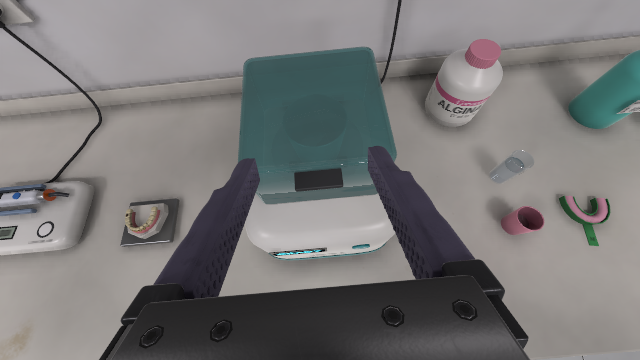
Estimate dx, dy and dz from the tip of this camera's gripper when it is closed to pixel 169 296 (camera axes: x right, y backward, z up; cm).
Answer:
(-3.8, 9.5, -4.4)

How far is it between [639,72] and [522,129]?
17.8 centimetres

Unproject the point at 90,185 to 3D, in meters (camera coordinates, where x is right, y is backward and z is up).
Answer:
(-0.499, -0.549, -0.012)

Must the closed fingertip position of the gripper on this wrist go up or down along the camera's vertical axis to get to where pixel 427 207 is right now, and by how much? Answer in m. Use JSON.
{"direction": "down", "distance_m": 0.022}

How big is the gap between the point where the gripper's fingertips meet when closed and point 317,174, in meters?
0.095

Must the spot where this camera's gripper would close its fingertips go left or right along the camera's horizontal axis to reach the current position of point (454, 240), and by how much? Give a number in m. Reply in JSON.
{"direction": "right", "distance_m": 0.050}

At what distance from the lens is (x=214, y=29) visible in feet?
1.628

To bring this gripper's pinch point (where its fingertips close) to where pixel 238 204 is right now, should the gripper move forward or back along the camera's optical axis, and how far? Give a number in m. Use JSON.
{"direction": "back", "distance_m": 0.043}

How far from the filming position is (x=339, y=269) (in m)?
0.462

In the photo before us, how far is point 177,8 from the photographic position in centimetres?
45.5

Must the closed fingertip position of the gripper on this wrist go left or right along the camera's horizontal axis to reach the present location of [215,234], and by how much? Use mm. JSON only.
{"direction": "left", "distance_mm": 36}

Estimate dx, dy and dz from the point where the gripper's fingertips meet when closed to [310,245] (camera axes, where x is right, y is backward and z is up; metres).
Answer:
(-0.008, -0.173, -0.099)

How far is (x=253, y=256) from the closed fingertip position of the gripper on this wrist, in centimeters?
36.8

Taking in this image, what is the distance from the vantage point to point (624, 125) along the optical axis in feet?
1.801

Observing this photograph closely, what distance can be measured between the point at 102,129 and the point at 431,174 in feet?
2.555

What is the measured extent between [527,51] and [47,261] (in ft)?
3.697

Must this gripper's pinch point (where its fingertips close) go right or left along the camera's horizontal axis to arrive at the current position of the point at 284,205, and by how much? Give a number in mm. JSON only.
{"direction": "left", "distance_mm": 44}

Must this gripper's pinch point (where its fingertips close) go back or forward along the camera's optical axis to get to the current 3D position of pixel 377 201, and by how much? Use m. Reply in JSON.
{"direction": "forward", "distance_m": 0.177}

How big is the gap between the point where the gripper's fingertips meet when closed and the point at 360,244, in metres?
0.221

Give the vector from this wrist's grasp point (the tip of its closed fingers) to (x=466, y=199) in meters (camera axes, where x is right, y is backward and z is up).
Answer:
(0.296, -0.334, -0.049)
